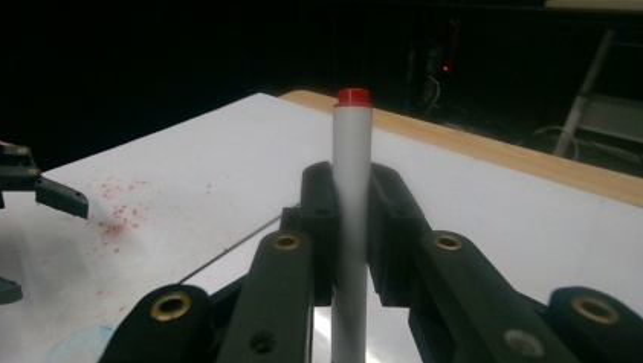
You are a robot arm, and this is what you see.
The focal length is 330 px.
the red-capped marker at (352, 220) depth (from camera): 9.5 centimeters.
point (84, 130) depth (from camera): 90.9 centimeters.
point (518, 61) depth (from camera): 148.1 centimeters.
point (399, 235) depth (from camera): 7.7 centimeters.
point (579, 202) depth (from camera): 31.2 centimeters.
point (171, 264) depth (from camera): 27.1 centimeters.
